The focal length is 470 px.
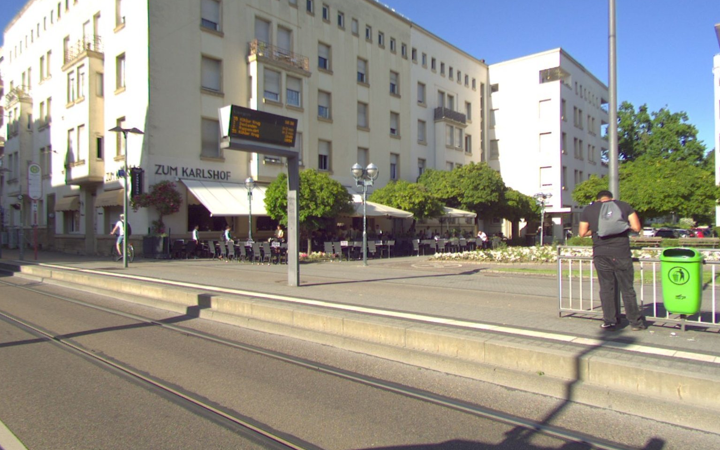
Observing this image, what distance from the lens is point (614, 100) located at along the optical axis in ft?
19.2

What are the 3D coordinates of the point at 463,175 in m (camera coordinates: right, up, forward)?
(7.65, 3.58, 34.52)

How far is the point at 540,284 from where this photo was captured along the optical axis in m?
11.6

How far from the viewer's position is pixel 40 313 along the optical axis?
343 inches

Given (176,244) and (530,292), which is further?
(176,244)

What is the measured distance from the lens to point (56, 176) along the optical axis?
3192 centimetres

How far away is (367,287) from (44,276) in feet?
35.2

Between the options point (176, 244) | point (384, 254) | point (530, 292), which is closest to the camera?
point (530, 292)

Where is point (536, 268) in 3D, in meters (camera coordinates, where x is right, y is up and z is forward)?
(6.12, -1.46, 16.17)

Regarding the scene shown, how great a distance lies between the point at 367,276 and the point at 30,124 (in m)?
34.7

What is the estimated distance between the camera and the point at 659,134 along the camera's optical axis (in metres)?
64.3

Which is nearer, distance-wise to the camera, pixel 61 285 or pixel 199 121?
pixel 61 285

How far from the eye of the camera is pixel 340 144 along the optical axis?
3304 centimetres

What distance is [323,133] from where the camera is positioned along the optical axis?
3175 centimetres

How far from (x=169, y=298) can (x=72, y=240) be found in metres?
25.1

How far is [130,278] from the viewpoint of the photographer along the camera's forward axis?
38.4 feet

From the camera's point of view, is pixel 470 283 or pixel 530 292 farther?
pixel 470 283

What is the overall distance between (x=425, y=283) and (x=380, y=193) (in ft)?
60.6

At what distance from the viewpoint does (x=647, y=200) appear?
2833cm

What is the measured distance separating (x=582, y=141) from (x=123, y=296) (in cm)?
5099

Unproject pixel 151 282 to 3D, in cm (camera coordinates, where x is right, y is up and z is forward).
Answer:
(-472, -127, 1064)

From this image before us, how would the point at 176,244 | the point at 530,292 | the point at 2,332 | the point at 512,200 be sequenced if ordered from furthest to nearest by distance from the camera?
the point at 512,200 > the point at 176,244 > the point at 530,292 > the point at 2,332

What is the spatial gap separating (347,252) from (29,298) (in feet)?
41.8
